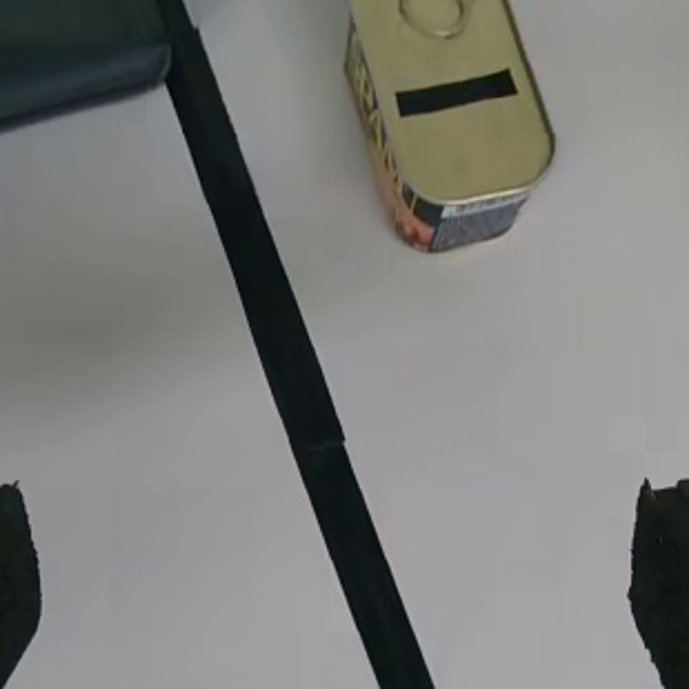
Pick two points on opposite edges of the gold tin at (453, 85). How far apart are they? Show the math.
True size ≈ 6.2 cm
Edges: (361, 114), (528, 63)
Apparent size = √((528 − 361)² + (114 − 63)²) = 175 px
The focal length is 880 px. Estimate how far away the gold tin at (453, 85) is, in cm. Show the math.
Depth = focal length × true size ÷ apparent size = 880 × 6.2 ÷ 175 = 31.2 cm
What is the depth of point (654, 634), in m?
0.109
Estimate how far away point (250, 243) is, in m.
0.334
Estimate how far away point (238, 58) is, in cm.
34.6
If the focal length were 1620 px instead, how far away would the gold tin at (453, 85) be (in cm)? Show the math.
Depth = focal length × true size ÷ apparent size = 1620 × 6.2 ÷ 175 = 57.4 cm
